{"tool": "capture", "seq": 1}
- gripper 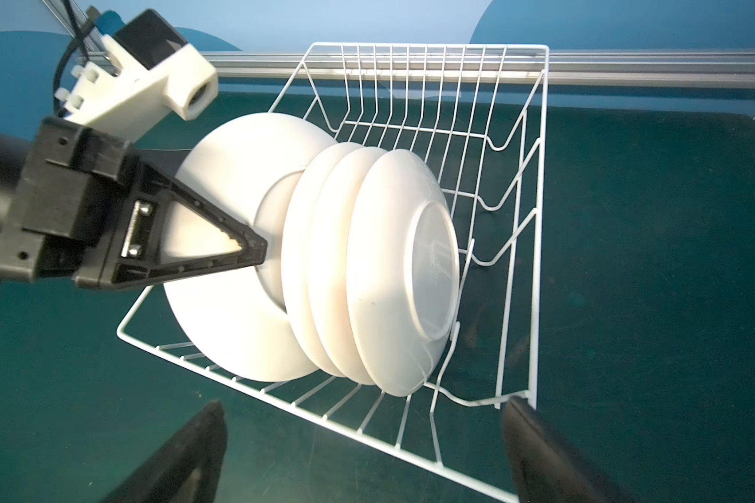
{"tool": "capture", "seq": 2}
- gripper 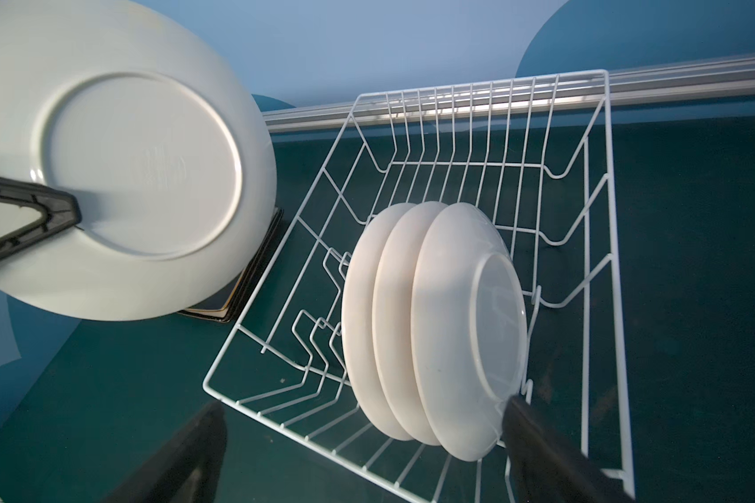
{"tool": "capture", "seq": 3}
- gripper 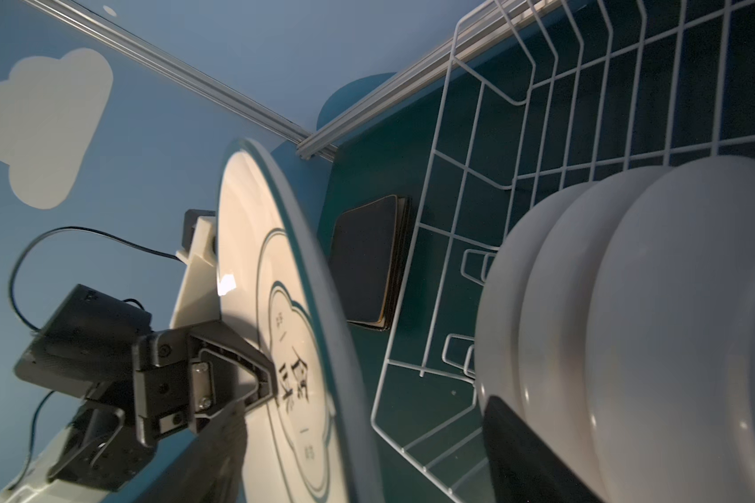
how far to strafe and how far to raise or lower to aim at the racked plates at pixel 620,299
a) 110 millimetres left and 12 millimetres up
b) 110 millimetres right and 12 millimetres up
b
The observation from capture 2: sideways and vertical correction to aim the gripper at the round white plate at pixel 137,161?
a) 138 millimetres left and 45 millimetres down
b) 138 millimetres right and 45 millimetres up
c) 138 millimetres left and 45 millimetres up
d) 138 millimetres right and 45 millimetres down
c
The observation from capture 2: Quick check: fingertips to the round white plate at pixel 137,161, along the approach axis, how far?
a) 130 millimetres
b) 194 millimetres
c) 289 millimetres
a
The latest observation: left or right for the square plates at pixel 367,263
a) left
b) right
b
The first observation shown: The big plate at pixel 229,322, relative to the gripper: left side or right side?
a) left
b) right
a
